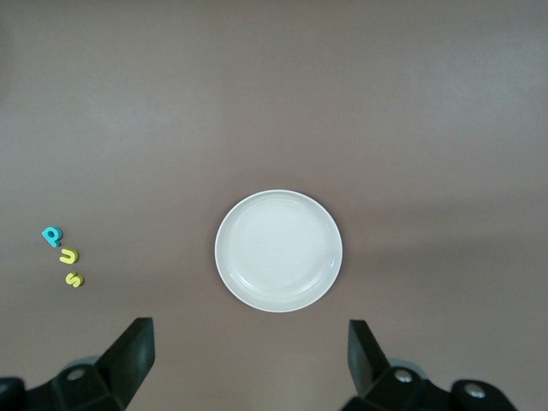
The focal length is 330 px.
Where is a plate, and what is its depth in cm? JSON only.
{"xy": [278, 244], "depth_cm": 53.1}
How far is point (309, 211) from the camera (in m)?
0.518
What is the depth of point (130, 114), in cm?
50.7
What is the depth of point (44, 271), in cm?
55.6
